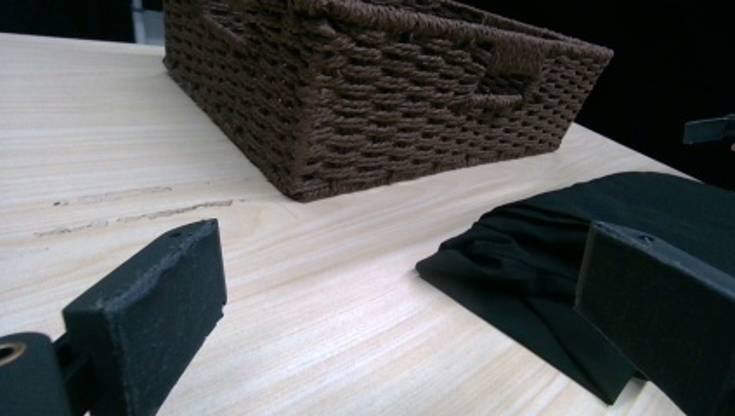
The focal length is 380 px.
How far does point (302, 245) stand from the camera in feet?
0.708

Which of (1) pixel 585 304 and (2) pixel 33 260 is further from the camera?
(2) pixel 33 260

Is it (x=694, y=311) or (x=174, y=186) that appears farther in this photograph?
(x=174, y=186)

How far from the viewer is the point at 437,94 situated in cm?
26.8

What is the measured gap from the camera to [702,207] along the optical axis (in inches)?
11.63

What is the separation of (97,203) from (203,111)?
14.5cm

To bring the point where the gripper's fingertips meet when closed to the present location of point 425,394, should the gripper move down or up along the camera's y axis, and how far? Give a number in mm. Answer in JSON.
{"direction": "down", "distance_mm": 71}

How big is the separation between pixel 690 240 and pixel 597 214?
0.208 ft

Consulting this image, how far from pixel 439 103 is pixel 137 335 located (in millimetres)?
252

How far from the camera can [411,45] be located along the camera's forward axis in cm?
22.5

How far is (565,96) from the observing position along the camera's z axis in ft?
1.305

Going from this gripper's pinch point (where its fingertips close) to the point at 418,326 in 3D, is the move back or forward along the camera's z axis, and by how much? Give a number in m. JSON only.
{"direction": "forward", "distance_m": 0.073}

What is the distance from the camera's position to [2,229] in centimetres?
17.6

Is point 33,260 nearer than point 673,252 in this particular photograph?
No

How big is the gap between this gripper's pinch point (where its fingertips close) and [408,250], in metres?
0.124

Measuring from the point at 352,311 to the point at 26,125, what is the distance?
0.252 metres

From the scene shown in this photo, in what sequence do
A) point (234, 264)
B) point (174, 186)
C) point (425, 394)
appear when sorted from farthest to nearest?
point (174, 186) → point (234, 264) → point (425, 394)

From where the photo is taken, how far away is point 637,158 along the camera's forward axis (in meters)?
0.522

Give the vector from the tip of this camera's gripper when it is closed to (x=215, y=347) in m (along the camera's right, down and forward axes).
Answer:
(-0.072, 0.049, 0.039)

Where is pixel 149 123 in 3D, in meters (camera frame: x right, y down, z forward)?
(-0.168, -0.065, 0.288)

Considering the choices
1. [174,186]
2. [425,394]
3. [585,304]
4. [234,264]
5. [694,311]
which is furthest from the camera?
[174,186]

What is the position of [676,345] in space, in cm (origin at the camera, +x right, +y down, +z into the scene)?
(5.6, 2.5, 6.8)

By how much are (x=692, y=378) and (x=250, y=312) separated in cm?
15.3

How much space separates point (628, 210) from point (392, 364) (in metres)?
0.220

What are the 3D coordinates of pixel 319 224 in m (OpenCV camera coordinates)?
(-0.030, 0.010, 0.235)

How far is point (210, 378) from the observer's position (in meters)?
0.142

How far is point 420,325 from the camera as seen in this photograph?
0.187 meters
